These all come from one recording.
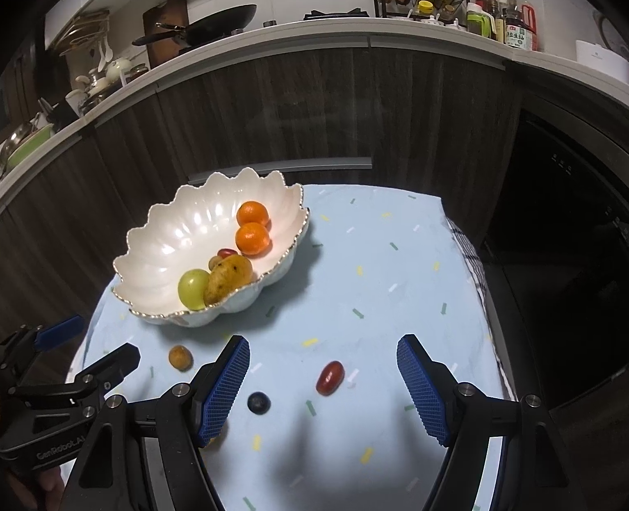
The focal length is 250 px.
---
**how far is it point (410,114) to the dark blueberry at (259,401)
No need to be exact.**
654 millimetres

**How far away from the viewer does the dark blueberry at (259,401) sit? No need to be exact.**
193 millimetres

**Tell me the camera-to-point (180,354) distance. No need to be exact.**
225 millimetres

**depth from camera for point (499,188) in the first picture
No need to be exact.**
582 millimetres

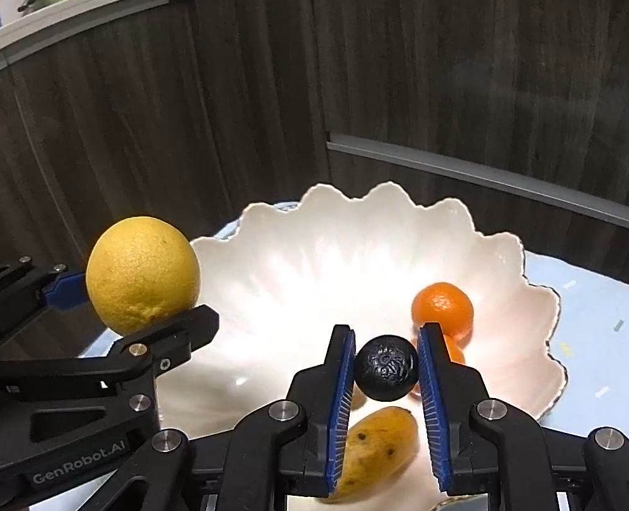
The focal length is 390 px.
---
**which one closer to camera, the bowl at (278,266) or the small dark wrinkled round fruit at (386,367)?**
the small dark wrinkled round fruit

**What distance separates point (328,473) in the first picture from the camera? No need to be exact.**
148 millimetres

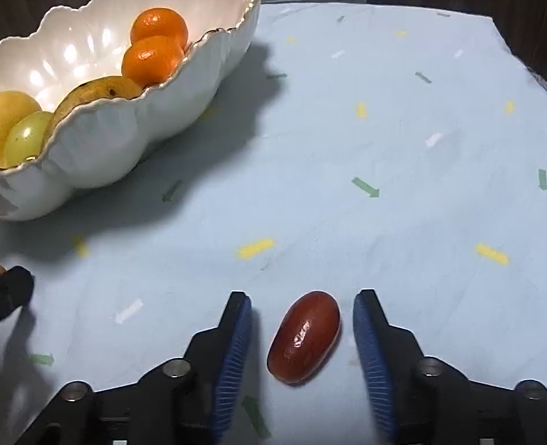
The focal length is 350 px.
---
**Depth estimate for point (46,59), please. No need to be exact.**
265 millimetres

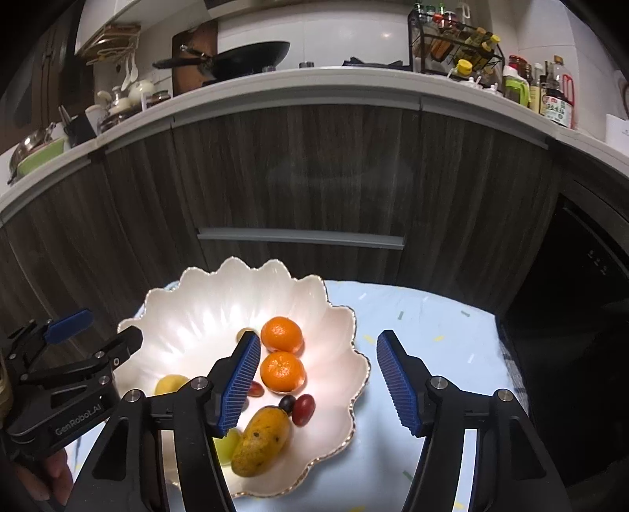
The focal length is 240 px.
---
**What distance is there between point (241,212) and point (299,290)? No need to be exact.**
391 millimetres

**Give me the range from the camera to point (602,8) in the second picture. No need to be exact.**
307 millimetres

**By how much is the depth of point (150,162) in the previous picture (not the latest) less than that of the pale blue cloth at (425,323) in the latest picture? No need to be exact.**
105 millimetres

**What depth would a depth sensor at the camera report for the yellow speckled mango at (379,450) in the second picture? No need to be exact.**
180 millimetres

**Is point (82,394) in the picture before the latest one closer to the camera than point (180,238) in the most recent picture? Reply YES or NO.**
YES

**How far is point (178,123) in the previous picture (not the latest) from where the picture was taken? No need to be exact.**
166 millimetres

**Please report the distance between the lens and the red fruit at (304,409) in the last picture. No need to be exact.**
199 millimetres

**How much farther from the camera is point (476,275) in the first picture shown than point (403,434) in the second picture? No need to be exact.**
75 millimetres

